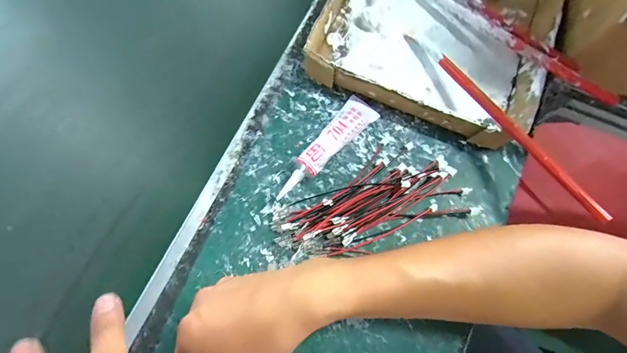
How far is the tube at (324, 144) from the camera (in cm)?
32.2
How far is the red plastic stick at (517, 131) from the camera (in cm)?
30.8
